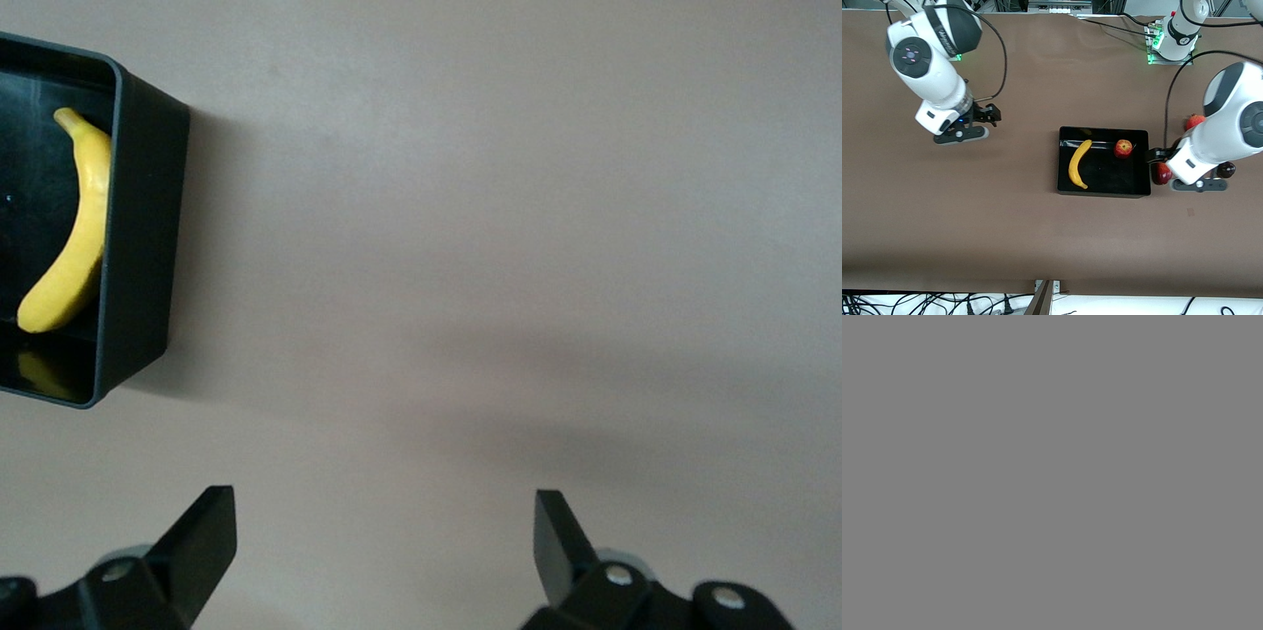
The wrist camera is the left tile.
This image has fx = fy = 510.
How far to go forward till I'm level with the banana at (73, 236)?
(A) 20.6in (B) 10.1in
(B)
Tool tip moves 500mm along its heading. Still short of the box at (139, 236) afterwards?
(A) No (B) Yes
(A)
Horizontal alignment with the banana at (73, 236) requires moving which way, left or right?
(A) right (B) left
(B)
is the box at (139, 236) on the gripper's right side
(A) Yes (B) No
(B)
